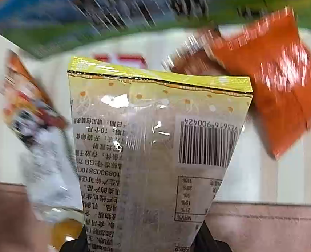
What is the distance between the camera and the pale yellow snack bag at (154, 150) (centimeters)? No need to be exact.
about 8cm
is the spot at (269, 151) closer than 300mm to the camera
yes
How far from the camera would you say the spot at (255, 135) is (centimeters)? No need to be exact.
about 18cm
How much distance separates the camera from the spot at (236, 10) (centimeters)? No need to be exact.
about 20cm
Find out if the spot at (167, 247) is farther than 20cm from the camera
no
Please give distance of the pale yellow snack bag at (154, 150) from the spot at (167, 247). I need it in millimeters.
about 43mm
